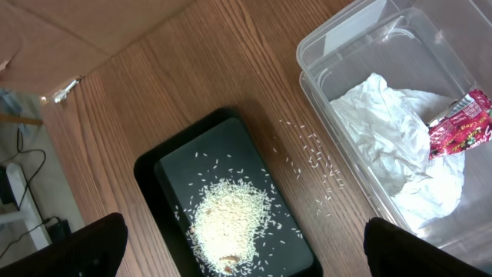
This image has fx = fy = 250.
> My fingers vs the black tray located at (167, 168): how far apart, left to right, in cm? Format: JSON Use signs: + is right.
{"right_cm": -12.9}
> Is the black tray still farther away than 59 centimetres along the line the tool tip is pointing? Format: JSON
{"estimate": false}
